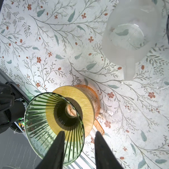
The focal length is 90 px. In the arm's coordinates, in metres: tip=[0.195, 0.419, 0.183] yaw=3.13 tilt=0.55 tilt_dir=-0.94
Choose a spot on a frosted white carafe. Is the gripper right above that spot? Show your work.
Frosted white carafe: at (130, 36)
Spot straight below the gripper: (93, 112)
Gap right in the picture ≈ 0.068 m
Gap up in the picture ≈ 0.146 m
Picture right, in the arm's axes = (cos(yaw), sin(yaw)) = (cos(3.13), sin(3.13)) = (-1.000, 0.012)
Picture up, in the arm's axes = (-sin(yaw), cos(yaw)) = (-0.012, -1.000)
Move = gap right × picture right + gap up × picture up = 0.068 × (-1.000, 0.012) + 0.146 × (-0.012, -1.000) = (-0.070, -0.145) m
New position = tip + move = (0.195, 0.419) + (-0.070, -0.145) = (0.125, 0.274) m
Length of the move = √((-0.070)² + (-0.145)²) = 0.161 m
Lined up (within 0.02 m)? 0.161 ≥ 0.02, so no
